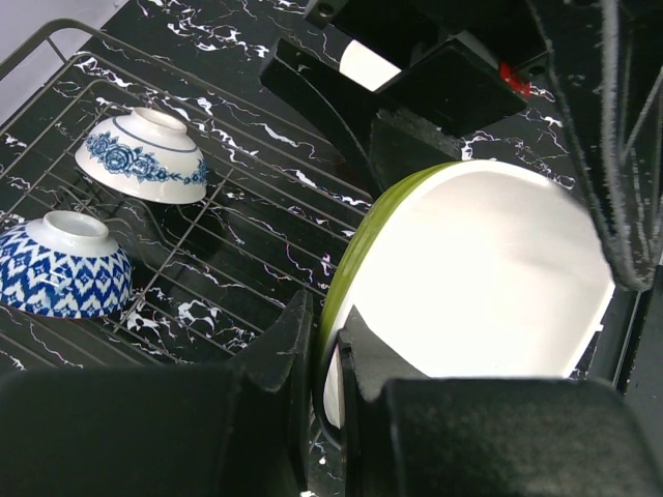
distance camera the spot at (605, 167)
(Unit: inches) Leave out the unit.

4.0

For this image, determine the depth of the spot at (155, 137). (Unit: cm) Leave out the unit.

35.0

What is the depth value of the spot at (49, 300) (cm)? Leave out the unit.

30.8

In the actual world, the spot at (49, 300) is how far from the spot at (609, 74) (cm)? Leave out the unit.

36.4

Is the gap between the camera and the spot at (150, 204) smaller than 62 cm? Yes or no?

yes

